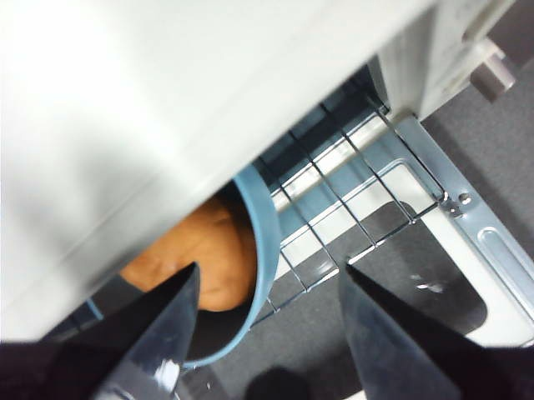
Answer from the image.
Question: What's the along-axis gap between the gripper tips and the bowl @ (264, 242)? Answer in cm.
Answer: 2.0 cm

